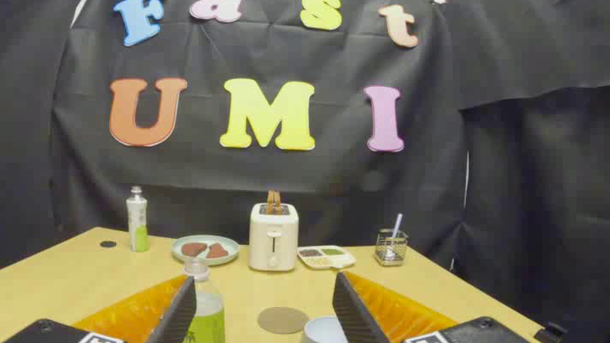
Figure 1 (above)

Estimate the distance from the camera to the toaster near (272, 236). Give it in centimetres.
66.0
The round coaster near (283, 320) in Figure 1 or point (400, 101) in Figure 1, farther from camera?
point (400, 101) in Figure 1
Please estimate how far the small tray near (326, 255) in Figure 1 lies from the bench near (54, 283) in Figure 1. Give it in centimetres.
71.9
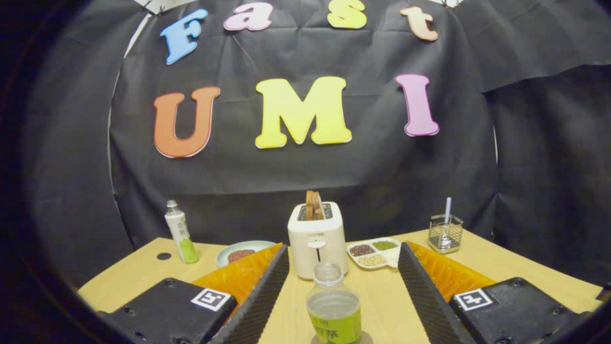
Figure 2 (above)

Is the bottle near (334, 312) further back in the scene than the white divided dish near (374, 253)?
no
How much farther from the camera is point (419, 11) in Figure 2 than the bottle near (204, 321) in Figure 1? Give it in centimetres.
49.2
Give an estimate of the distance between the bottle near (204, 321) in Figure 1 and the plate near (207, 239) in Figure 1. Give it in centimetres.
63.0
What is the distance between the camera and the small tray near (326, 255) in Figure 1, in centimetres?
77.2
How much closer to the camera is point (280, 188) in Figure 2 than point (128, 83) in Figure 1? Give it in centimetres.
11.4
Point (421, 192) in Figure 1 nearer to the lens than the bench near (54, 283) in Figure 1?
no
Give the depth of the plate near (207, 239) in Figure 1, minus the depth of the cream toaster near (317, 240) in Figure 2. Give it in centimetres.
38.8
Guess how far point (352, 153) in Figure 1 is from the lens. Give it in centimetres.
103.0
